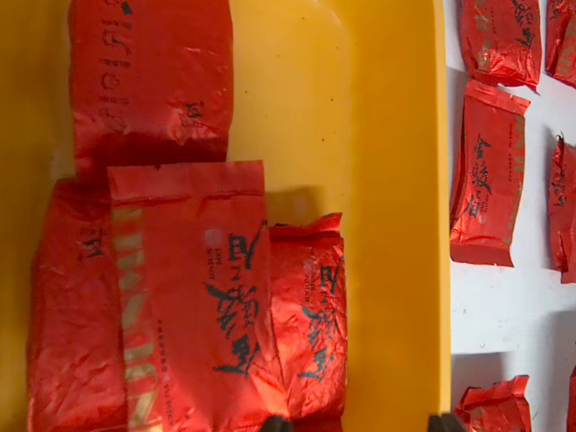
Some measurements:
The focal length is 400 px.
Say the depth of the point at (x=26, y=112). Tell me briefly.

About 169 mm.

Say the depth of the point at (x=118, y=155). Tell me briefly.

About 166 mm.

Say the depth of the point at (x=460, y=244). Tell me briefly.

About 231 mm.

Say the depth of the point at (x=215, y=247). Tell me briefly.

About 151 mm.

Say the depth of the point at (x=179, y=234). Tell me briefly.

About 152 mm.

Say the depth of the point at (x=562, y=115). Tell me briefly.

About 277 mm.

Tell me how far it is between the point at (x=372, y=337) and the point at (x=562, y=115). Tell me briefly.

About 234 mm.

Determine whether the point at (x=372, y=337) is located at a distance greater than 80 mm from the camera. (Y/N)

Y

